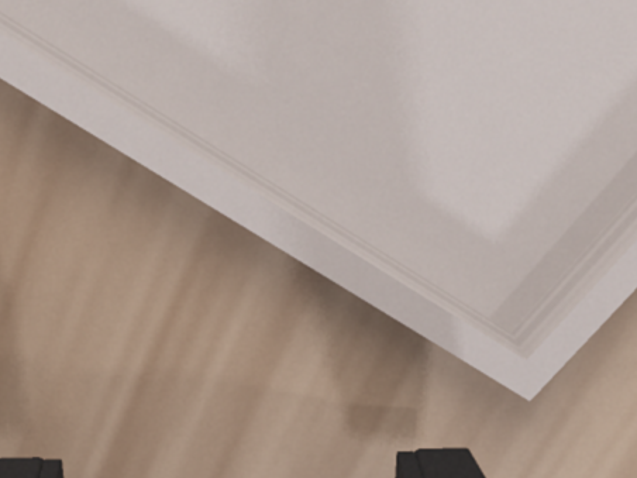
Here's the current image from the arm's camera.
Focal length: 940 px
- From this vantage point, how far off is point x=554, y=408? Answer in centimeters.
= 13.5
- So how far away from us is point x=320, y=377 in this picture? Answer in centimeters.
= 13.0
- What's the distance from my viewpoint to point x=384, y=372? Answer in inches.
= 5.1
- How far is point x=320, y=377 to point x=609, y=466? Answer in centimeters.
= 4.5
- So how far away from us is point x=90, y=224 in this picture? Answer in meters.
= 0.118
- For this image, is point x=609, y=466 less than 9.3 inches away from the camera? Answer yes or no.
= Yes.
